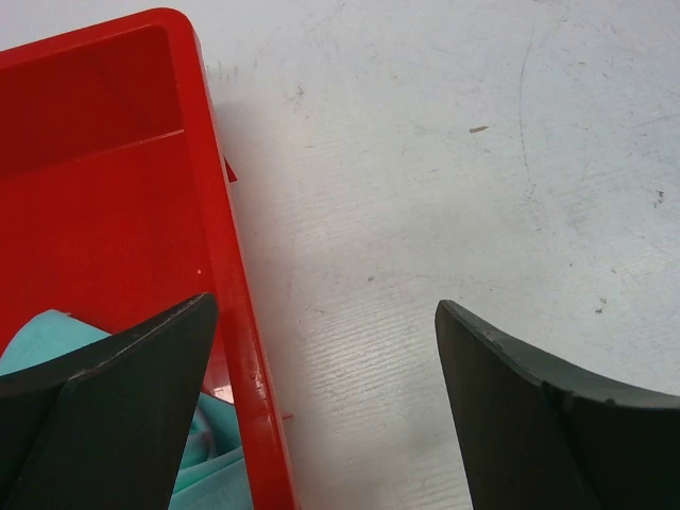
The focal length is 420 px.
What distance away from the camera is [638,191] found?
24.7 cm

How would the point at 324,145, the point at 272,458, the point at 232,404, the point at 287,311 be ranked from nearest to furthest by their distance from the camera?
the point at 272,458
the point at 232,404
the point at 287,311
the point at 324,145

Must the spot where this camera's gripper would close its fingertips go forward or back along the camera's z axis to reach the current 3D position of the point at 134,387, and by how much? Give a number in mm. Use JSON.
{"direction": "back", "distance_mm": 56}

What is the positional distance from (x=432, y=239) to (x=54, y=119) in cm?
24.7

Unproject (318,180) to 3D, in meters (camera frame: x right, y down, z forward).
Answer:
(-0.013, -0.051, 0.268)

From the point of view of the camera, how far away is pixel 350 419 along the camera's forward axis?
217mm

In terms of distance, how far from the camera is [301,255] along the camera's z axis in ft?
0.824

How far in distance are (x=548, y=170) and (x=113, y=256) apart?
0.276 meters

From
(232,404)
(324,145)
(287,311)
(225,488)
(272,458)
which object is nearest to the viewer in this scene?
(272,458)

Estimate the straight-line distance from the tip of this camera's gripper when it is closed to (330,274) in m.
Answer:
0.097

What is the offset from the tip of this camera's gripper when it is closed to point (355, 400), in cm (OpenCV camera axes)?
(1.4, 5.7, 7.1)

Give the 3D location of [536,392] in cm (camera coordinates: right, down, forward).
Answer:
(3.5, 2.3, 7.3)

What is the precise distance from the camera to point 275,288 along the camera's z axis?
24.5 cm

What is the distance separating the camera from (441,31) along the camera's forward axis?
30.3cm

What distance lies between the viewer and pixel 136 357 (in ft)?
0.308

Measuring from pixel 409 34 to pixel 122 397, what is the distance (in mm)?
307

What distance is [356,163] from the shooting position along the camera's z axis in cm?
27.0

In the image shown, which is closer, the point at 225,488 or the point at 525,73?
the point at 225,488

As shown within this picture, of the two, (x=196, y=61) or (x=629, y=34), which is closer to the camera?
(x=196, y=61)

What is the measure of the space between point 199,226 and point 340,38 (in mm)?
176

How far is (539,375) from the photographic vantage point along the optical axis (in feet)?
0.263

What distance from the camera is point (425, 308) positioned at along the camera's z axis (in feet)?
0.767

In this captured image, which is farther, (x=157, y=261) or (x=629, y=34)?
(x=629, y=34)

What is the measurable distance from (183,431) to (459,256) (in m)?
0.175

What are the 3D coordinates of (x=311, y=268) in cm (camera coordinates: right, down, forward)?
(-1.5, 0.5, 24.8)

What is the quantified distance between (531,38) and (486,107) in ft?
0.231

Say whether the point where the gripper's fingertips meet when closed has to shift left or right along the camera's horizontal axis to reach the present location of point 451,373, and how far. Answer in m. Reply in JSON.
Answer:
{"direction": "right", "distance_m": 0.040}
